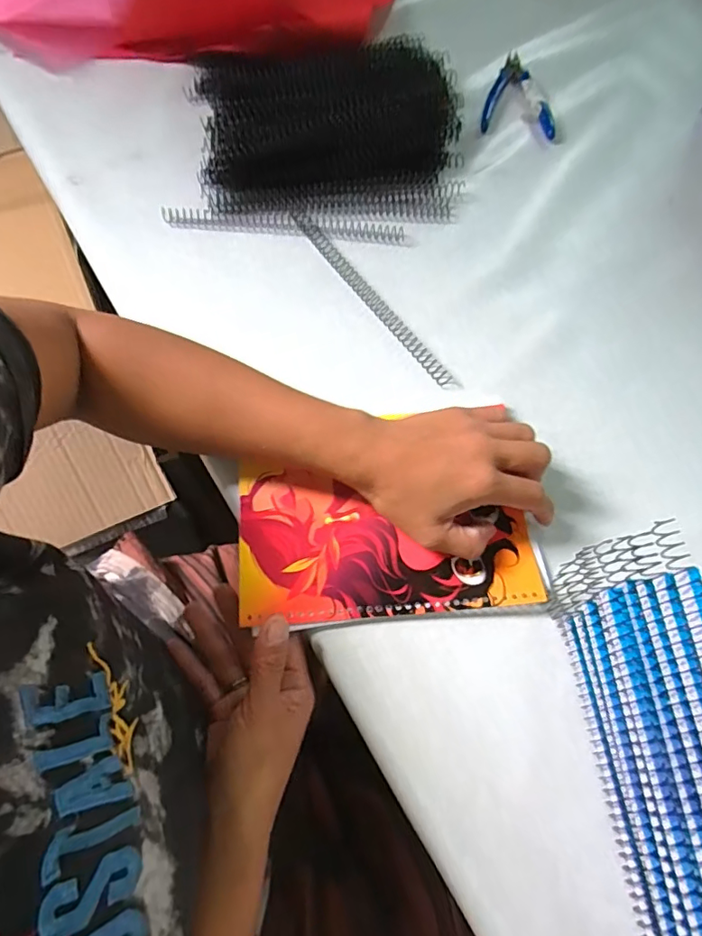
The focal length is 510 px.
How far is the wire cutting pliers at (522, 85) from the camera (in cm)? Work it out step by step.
Opposite edges: (511, 54), (553, 142)
Real size across the view ≈ 9.9 cm
Apparent size = sqrt((553 - 511)^2 + (142 - 54)^2) = 98 px
Distance from the camera = focal length * real size / apparent size = 510 * 9.9 / 98 = 51.5 cm
